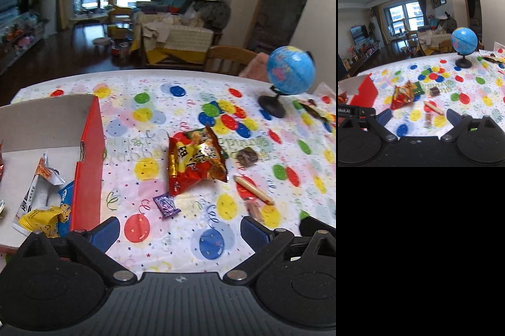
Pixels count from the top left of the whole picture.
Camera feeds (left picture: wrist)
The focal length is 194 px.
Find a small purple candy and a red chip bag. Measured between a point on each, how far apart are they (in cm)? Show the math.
Small purple candy: at (166, 204), depth ≈ 27.5 cm
Red chip bag: at (195, 163), depth ≈ 27.5 cm
Difference across the image ≈ 7.2 cm
Depth difference = 27.5 − 27.5 = 0.0 cm
Distance = √(difference across the image² + depth difference²) = √(7.2² + 0.0²) = 7.2 cm
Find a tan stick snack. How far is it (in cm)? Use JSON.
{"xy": [253, 190], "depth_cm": 31.8}
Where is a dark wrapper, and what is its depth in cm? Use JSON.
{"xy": [314, 110], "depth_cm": 53.6}
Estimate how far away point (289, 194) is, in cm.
33.4
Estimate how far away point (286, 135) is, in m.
0.446
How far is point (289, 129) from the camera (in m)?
0.466
